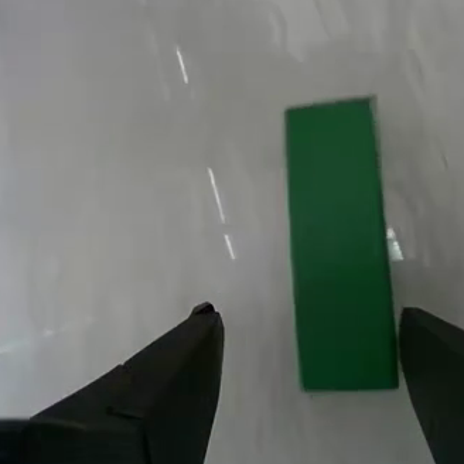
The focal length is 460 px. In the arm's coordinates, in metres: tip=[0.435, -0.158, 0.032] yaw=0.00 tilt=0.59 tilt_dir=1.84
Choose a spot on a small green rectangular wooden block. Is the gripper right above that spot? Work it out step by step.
Small green rectangular wooden block: pixel (341, 242)
Spot straight below the gripper: (315, 326)
Error right in the image ≈ 0.007 m
Error up in the image ≈ 0.021 m
Image right, in the arm's axes = (cos(yaw), sin(yaw)) = (cos(0.00), sin(0.00)) = (1.000, 0.000)
Image up, in the arm's axes = (-sin(yaw), cos(yaw)) = (0.000, 1.000)
Move = error right · image right + error up · image up = 0.007 · (1.000, 0.000) + 0.021 · (0.000, 1.000) = (0.007, 0.021) m
New position = tip + move = (0.435, -0.158) + (0.007, 0.021) = (0.442, -0.137) m
Length of the move = √(0.007² + 0.021²) = 0.022 m
Lined up (within 0.02 m)? 0.022 ≥ 0.02, so no
